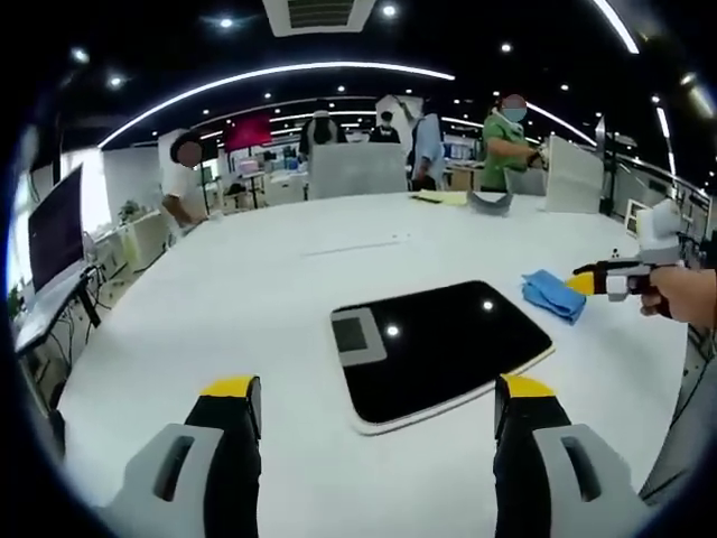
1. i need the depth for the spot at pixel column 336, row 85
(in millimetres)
That's 3881 mm.
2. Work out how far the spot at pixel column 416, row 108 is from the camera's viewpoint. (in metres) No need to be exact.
Maybe 4.72 m.
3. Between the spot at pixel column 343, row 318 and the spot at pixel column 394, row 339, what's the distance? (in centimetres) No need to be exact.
I get 7 cm.
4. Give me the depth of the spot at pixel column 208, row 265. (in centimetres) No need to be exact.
Its depth is about 43 cm.
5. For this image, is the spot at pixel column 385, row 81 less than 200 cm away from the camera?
no
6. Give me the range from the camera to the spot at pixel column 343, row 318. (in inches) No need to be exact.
11 in.
